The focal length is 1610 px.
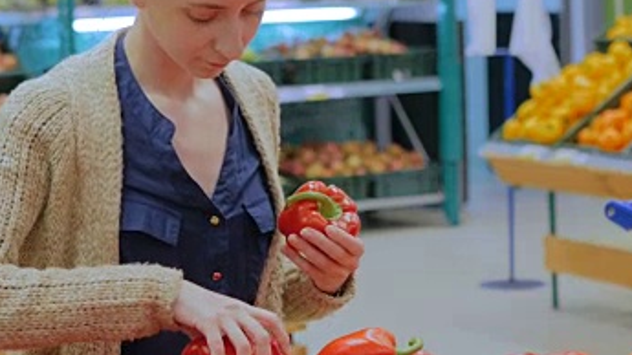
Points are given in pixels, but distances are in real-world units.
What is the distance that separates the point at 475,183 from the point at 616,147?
4.40 meters

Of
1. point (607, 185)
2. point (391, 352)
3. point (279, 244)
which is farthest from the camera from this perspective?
point (607, 185)

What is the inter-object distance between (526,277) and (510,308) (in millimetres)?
677

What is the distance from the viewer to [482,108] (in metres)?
11.4

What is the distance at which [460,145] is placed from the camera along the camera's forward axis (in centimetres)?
913

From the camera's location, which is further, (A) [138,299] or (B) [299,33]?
(B) [299,33]

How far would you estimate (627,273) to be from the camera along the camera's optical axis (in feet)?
20.6

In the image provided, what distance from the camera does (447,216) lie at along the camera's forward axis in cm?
897

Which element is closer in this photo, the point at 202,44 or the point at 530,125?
the point at 202,44

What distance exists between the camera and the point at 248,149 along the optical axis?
246cm

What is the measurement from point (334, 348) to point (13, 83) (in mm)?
6662

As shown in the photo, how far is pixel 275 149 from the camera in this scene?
254 centimetres

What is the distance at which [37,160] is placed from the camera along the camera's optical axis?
2214mm

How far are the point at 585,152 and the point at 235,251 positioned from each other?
4.17 meters

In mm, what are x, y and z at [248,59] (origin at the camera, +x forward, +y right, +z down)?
(8473, -354, -618)

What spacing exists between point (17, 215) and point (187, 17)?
0.35m

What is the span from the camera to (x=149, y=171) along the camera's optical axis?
232cm

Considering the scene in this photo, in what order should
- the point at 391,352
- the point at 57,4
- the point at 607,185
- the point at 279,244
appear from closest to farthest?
the point at 391,352
the point at 279,244
the point at 607,185
the point at 57,4

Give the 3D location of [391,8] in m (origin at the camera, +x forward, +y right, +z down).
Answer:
(9.47, 0.44, -1.00)

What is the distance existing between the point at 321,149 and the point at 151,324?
22.7ft

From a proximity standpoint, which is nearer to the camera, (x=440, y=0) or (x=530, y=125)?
(x=530, y=125)

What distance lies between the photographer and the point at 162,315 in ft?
6.78

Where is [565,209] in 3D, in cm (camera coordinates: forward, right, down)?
(933, 145, 19)
